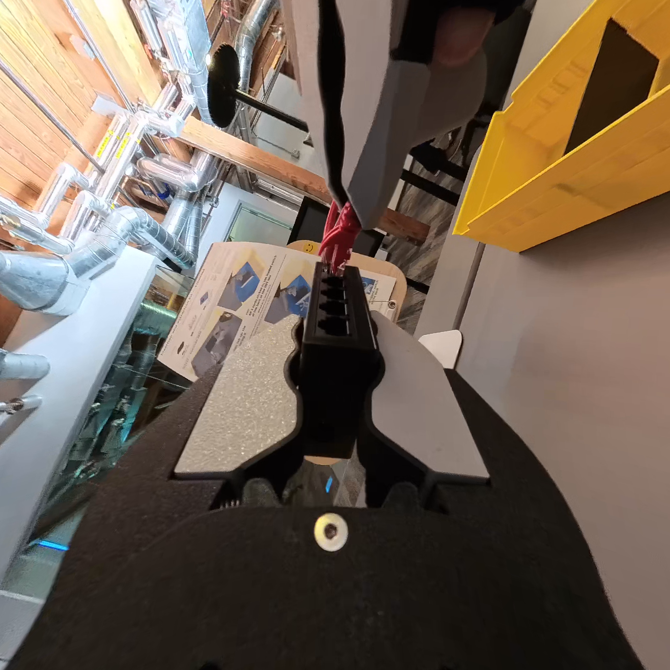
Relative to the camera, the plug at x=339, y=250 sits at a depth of 13.0cm.
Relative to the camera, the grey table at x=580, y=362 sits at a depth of 27.2cm.
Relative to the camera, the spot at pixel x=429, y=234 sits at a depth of 308.6cm.
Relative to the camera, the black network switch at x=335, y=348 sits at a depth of 8.5cm.
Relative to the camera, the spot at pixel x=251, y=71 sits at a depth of 414.1cm.
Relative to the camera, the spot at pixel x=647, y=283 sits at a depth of 24.3cm.
